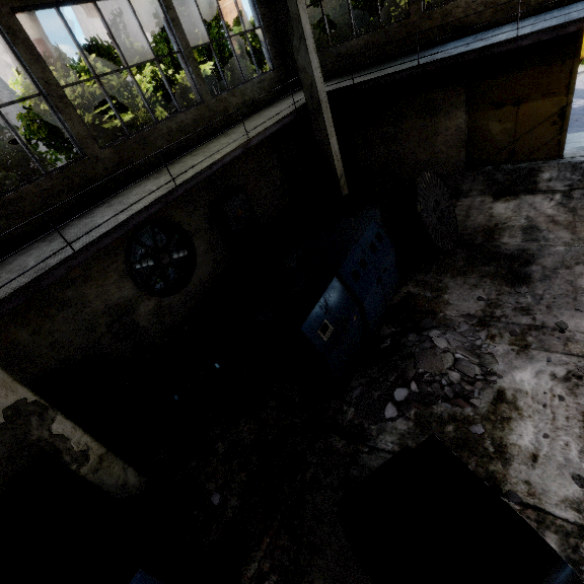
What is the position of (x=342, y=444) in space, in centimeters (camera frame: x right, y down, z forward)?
(86, 262, 556)

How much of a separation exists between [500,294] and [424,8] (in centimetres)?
887

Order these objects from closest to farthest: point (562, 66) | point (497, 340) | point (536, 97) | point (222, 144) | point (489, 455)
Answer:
point (489, 455) < point (497, 340) < point (222, 144) < point (562, 66) < point (536, 97)

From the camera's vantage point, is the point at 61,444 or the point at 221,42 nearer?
the point at 61,444

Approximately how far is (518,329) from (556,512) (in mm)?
3159

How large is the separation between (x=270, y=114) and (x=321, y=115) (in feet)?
5.39

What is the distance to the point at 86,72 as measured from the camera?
1207 centimetres

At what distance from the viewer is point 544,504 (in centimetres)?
415

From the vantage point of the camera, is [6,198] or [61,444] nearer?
[61,444]

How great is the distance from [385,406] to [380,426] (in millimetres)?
400

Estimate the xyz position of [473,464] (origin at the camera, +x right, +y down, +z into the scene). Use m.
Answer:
(2.66, 2.52, 4.73)

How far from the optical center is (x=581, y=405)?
4.89m

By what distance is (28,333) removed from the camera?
6.76 m

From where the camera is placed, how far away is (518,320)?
6361 millimetres

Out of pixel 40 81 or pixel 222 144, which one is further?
pixel 222 144

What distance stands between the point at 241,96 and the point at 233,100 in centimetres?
46

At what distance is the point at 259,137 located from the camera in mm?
8389

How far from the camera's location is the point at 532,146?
1071cm

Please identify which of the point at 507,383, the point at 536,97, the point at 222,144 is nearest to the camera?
the point at 507,383

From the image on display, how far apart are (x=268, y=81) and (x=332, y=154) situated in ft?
14.0

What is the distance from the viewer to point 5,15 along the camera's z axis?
237 inches

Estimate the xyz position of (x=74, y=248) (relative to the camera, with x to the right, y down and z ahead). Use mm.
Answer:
(-3502, -695, 5221)

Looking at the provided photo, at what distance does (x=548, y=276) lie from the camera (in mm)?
6987
